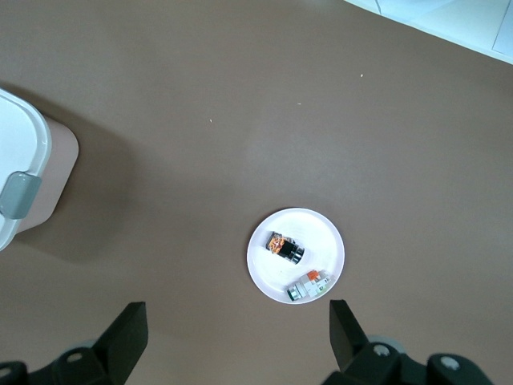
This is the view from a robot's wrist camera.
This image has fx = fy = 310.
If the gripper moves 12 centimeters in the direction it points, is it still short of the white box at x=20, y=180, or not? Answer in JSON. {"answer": true}
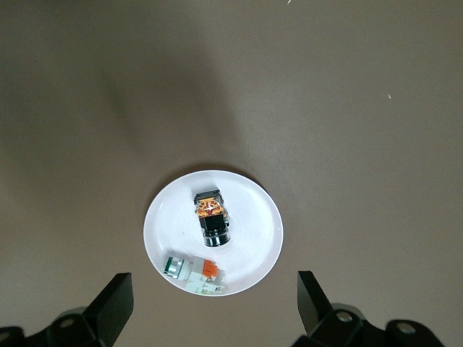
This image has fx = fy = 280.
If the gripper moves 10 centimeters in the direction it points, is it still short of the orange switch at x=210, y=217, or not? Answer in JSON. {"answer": true}
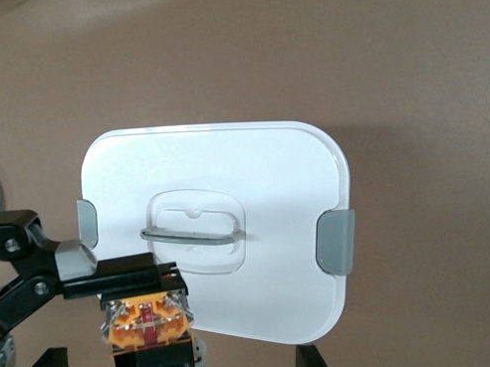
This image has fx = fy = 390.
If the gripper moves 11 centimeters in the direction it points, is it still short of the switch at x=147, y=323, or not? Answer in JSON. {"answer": false}
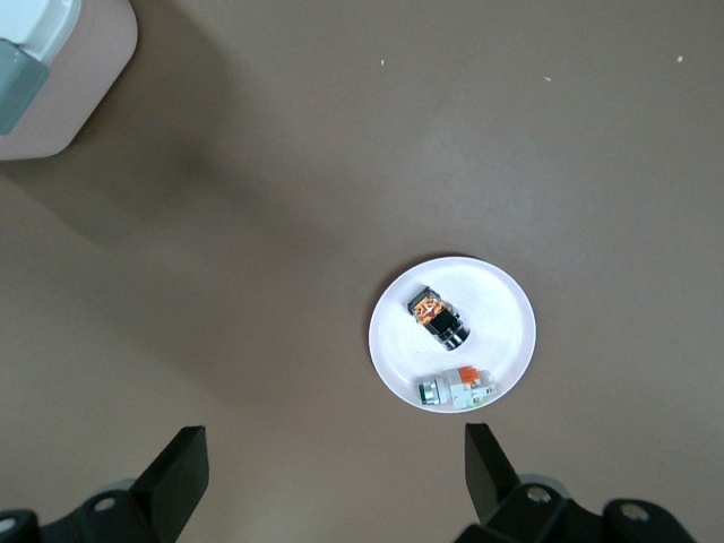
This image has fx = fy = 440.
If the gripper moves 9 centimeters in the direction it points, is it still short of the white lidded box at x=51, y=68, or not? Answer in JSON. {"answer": true}
